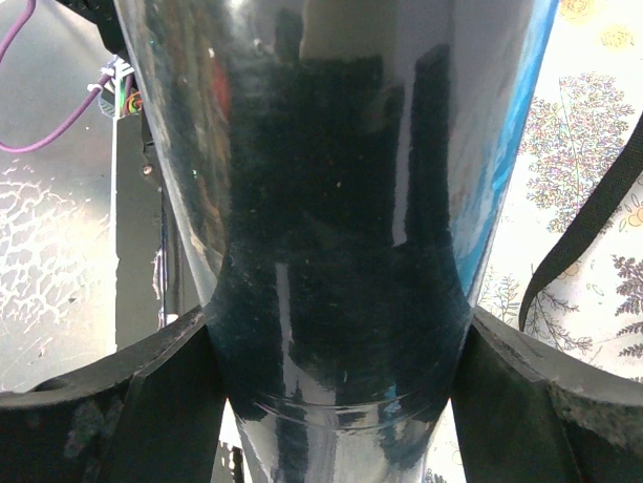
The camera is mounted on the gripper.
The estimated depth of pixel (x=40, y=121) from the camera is 582 mm.
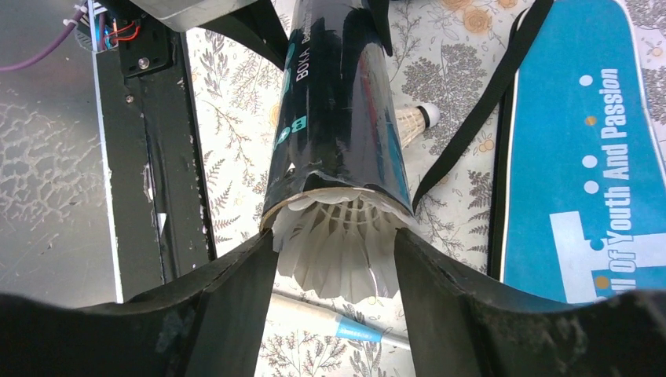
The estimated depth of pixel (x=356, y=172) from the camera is 132 mm.
